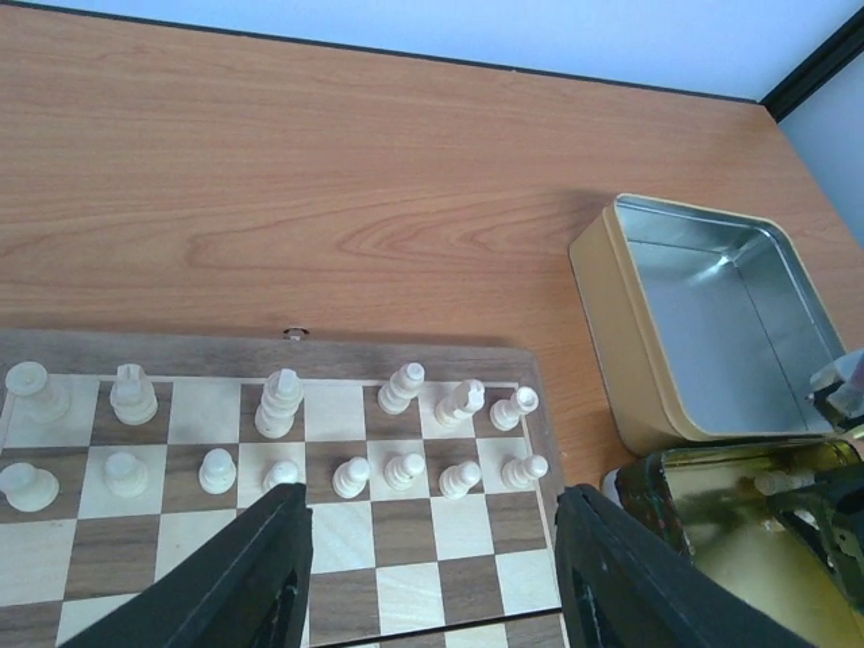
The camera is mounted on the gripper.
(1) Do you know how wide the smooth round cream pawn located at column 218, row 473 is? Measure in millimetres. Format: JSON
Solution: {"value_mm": 15}
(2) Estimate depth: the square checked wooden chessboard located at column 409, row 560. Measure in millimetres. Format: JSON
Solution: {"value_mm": 247}
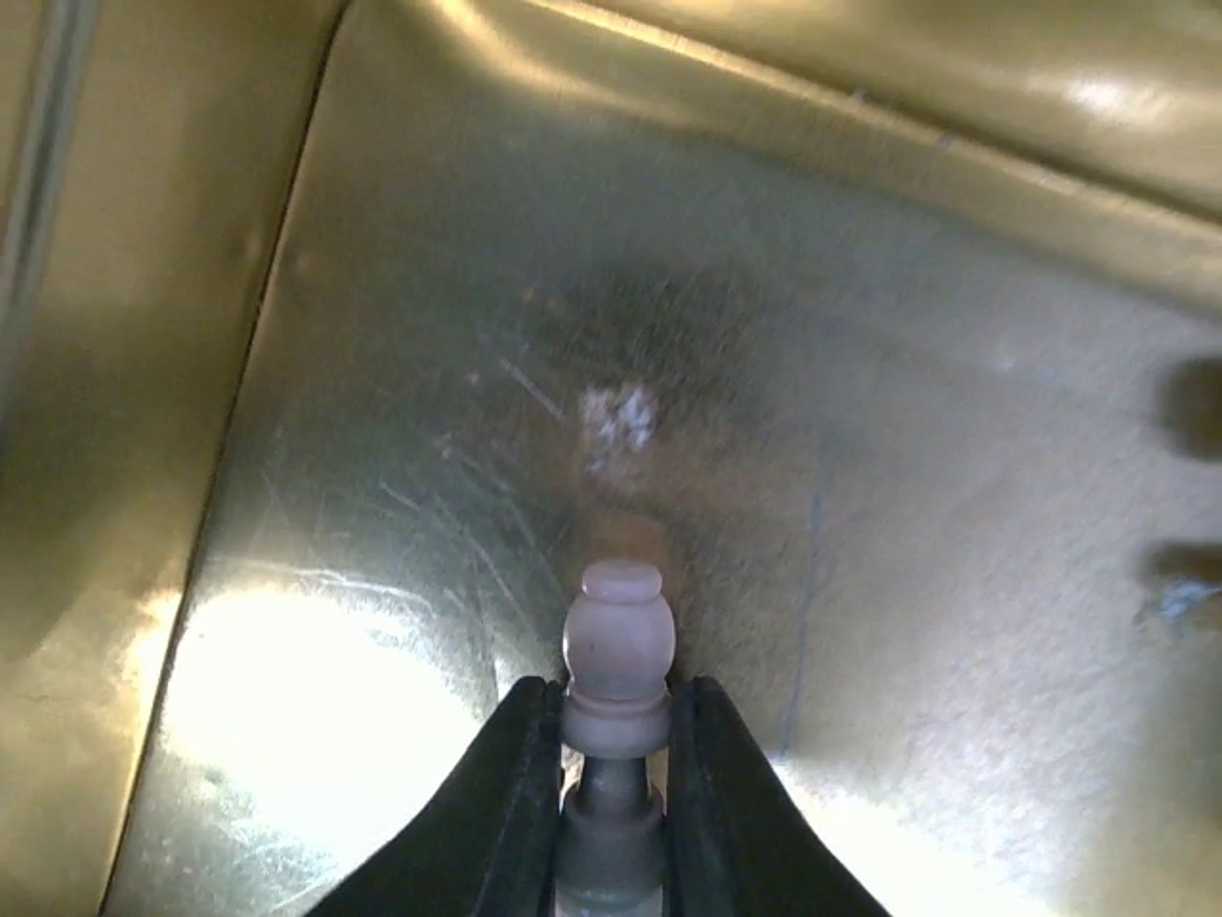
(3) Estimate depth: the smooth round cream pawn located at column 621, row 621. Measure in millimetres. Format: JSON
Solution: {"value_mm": 90}
